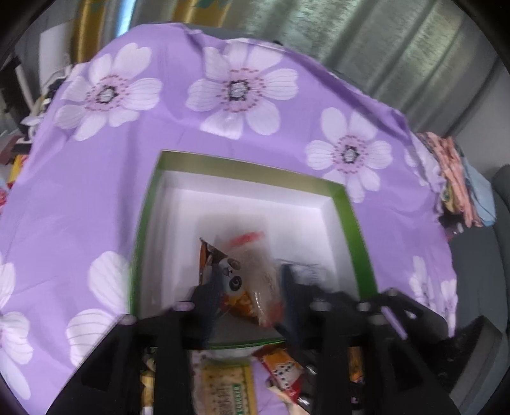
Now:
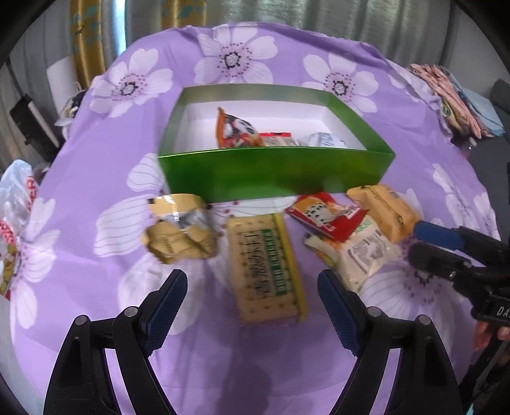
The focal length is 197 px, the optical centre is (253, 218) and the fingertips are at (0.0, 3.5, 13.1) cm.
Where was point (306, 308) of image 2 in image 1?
out of view
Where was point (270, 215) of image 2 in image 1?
[241, 368]
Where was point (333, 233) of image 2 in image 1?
[292, 397]
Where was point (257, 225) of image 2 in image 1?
[228, 378]
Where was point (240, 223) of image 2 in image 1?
[213, 374]
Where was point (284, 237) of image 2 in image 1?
[250, 389]
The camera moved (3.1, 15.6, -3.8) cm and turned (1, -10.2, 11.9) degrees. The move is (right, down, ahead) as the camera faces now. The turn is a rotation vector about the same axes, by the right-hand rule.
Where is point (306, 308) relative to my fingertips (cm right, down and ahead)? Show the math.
Match in image 1: out of view, so can't triangulate
Estimated depth ≈ 13.8 cm
Right of the camera ≈ 4.1 cm
Down from the camera ≈ 7.0 cm
From the fingertips = (right, down, depth) − fingertips = (4.1, 7.0, 13.8) − (0.0, 3.5, 13.1) = (4.1, 3.5, 0.7) cm
Would closing now pinch that exact spot? no
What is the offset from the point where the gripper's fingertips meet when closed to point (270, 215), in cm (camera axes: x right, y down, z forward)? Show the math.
Match in image 1: (241, 368)
Lens distortion: too large to triangulate
Estimated depth ≈ 18.9 cm
Right of the camera = (x − centre x) × depth ÷ focal length = (270 − 253) × 18.9 ÷ 197 = 1.6 cm
Down from the camera = (y − centre y) × depth ÷ focal length = (215 − 218) × 18.9 ÷ 197 = -0.3 cm
From the fingertips = (right, down, depth) − fingertips = (1.6, -0.3, 18.9) − (0.0, 3.5, 13.1) = (1.6, -3.8, 5.8) cm
Would closing now pinch that exact spot? no
